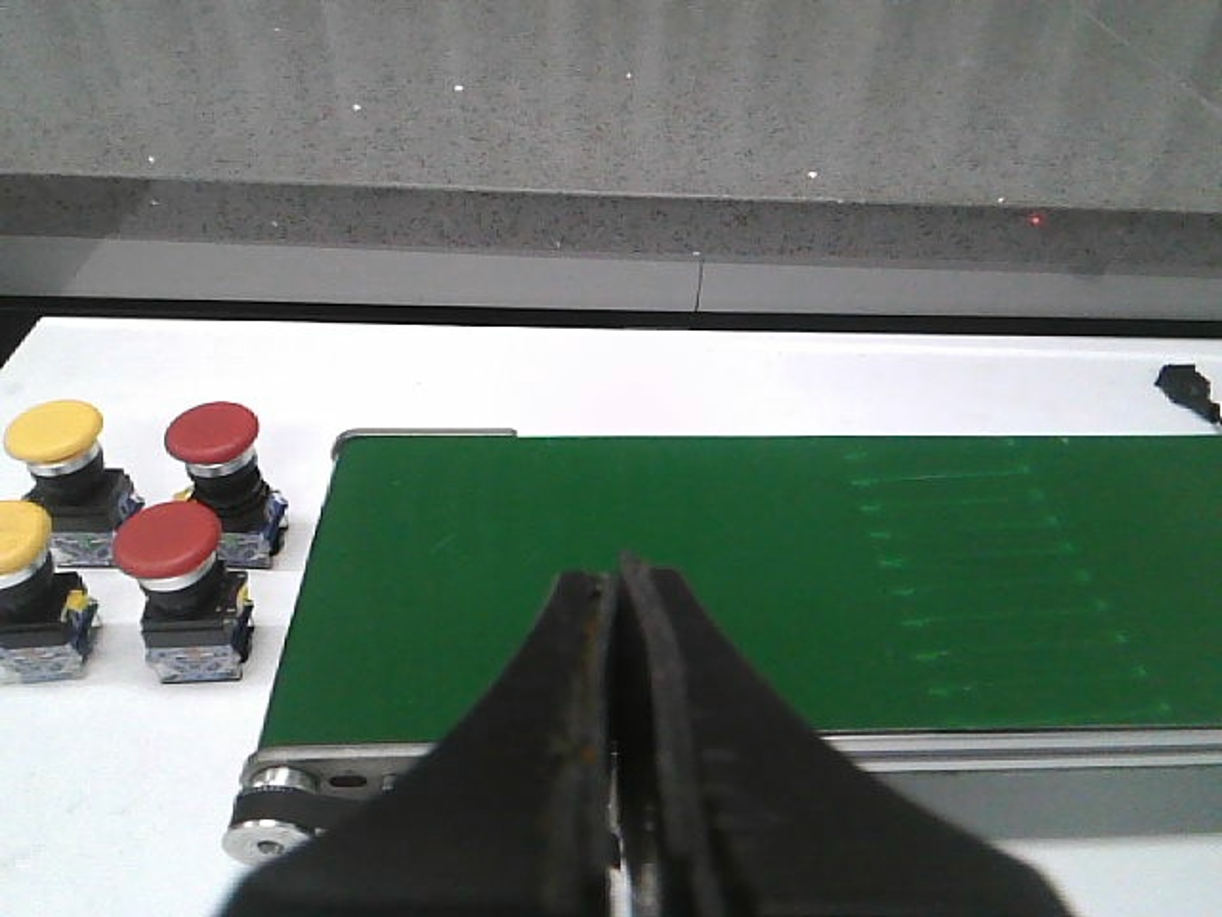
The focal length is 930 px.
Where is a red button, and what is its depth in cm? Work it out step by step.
Location: (210, 434)
Edges: (167, 432), (256, 432)
Apparent span = 256 - 167 = 89 px
True span: about 3.7 cm
Depth = focal length * true span / apparent span = 930 * 3.7 / 89 = 38.7 cm
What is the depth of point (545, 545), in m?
0.37
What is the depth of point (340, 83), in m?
0.65
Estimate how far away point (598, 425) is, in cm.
52.9
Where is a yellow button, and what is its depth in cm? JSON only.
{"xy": [52, 430], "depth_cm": 39.9}
